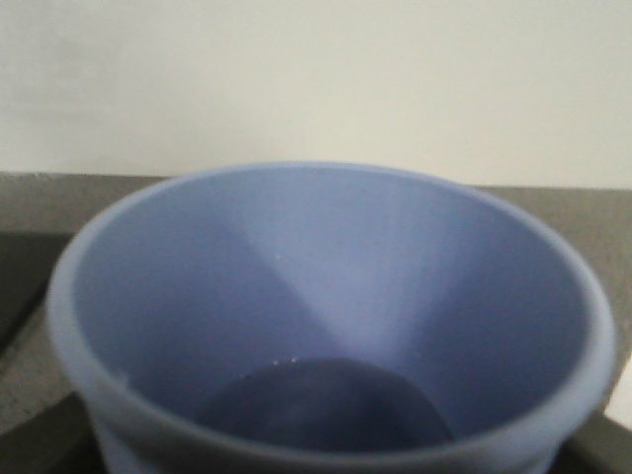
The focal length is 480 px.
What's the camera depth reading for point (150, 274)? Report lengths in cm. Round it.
roughly 10 cm
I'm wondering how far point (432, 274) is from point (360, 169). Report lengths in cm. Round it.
roughly 3 cm
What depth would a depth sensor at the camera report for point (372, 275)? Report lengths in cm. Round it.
roughly 13 cm
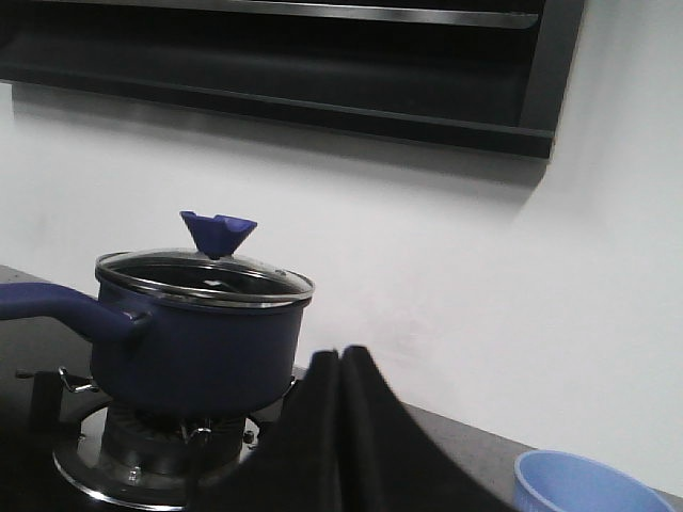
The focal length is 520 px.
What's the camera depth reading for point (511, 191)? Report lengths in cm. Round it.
roughly 58 cm
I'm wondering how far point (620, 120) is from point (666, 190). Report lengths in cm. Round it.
roughly 8 cm
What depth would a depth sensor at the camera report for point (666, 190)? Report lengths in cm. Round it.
roughly 52 cm
